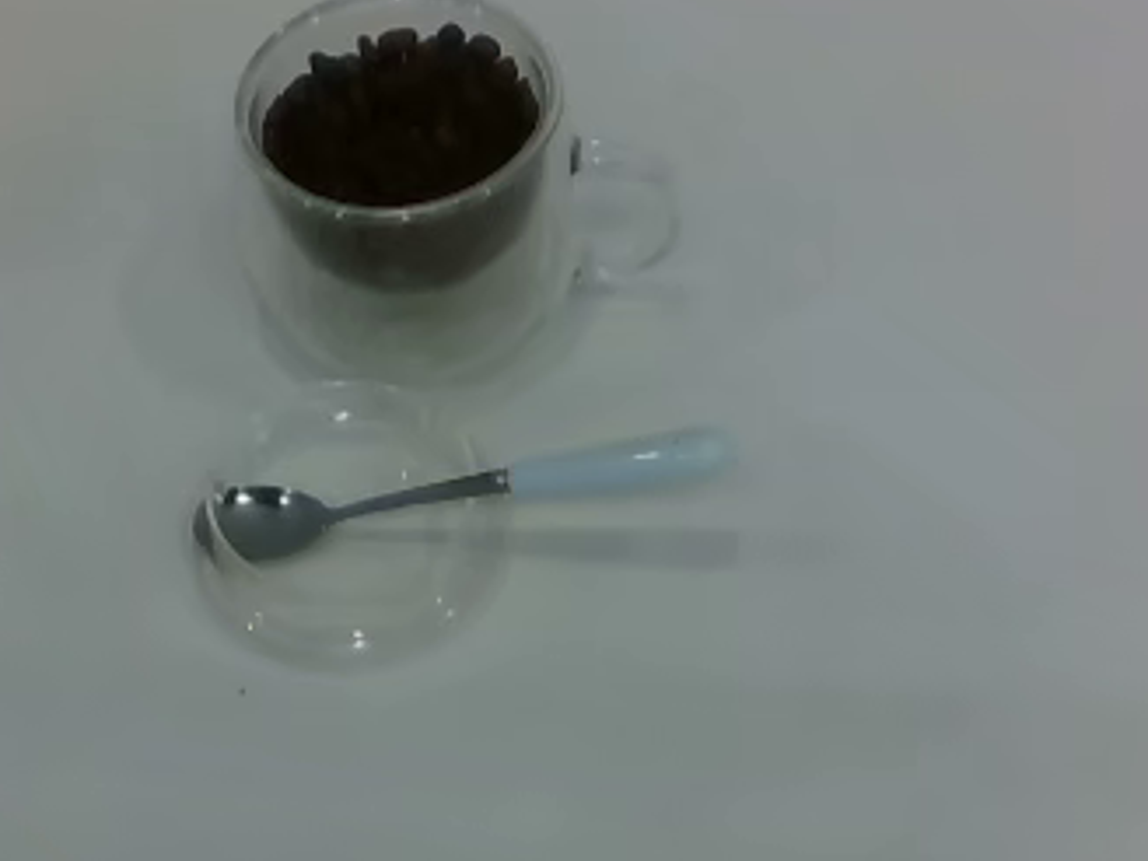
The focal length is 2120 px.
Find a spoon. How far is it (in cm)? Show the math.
Location: (267, 519)
Edges: (194, 532), (728, 464)
Size in the image = sqrt((728 - 194)^2 + (532 - 464)^2) = 538 px
Real size: about 14.7 cm
Depth = focal length * real size / size in the image = 2120 * 14.7 / 538 = 57.9 cm
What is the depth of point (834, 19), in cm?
66.8
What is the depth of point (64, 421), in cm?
61.0
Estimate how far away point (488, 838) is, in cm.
52.9
